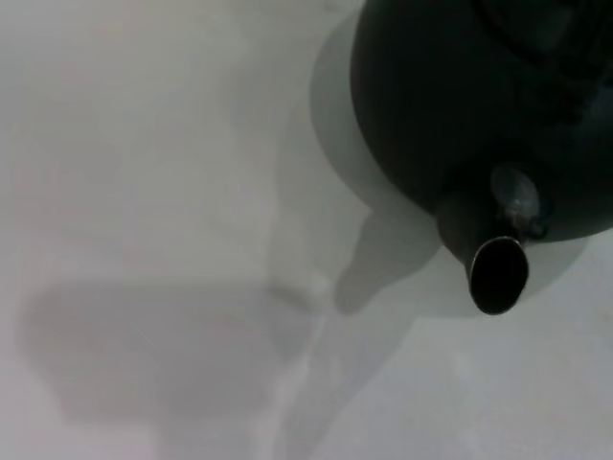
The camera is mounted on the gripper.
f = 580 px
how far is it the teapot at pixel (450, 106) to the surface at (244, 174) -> 10.3 cm
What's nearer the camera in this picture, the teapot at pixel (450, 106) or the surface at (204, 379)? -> the teapot at pixel (450, 106)
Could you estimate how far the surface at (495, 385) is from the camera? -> 23.7 cm
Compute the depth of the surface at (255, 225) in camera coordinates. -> 25.3 cm
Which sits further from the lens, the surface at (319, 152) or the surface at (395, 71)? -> the surface at (319, 152)
